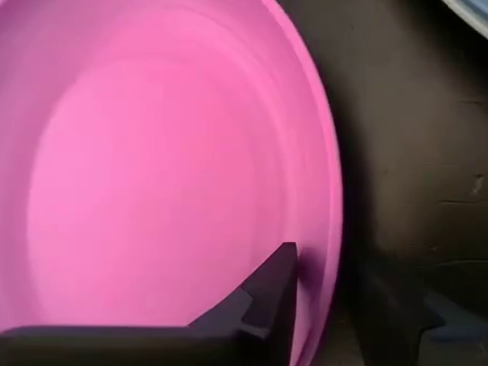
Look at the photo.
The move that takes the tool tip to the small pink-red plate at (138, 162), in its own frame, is 0.072 meters to the left, 0.018 meters up and 0.044 meters forward.
